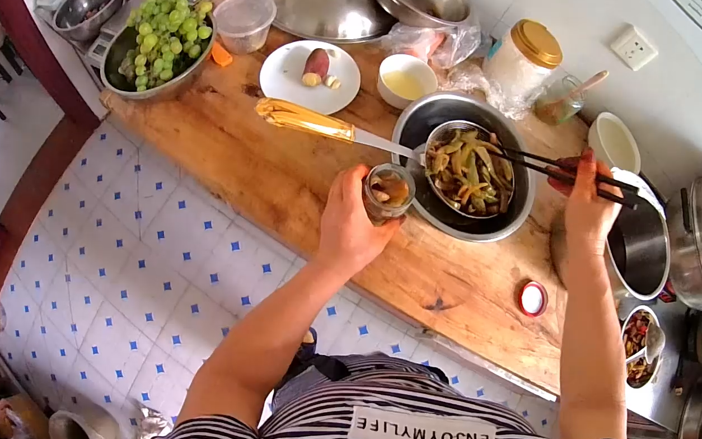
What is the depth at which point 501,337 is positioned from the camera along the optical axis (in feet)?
1.706

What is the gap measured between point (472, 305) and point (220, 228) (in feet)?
3.574

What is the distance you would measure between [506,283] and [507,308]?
1.77 inches

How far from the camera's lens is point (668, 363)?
62.8 centimetres

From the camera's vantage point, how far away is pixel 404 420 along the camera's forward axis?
0.257m

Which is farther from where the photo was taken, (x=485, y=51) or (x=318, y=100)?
(x=485, y=51)

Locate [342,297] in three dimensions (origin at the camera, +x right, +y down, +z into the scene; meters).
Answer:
(-0.035, 0.313, 1.355)

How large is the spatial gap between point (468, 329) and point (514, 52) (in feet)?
1.799

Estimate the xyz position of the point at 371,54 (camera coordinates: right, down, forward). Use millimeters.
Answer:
(35, -322, 618)

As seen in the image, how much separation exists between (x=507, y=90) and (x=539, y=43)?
0.128 meters

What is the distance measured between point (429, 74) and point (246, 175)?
363 mm

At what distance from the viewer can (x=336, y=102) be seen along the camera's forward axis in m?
0.574

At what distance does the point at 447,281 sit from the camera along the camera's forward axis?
52.9cm

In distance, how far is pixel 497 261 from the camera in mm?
555

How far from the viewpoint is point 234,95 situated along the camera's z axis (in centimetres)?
55.5

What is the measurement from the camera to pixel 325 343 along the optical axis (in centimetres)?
128.9

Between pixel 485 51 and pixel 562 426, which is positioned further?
pixel 485 51

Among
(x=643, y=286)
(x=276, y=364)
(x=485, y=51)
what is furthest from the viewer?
(x=485, y=51)

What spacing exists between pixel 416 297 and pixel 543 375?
0.293 meters

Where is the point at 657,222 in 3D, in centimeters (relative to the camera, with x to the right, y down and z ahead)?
(66.2, 0.3, 52.5)

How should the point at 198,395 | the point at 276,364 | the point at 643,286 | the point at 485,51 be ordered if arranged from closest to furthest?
the point at 198,395
the point at 276,364
the point at 643,286
the point at 485,51

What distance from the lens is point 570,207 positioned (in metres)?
0.330
